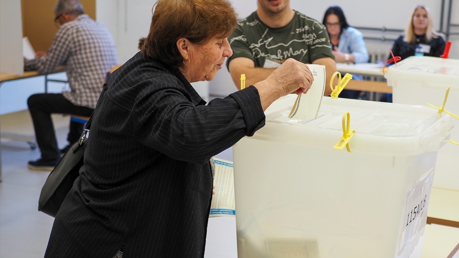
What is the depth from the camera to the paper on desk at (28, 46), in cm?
475.0
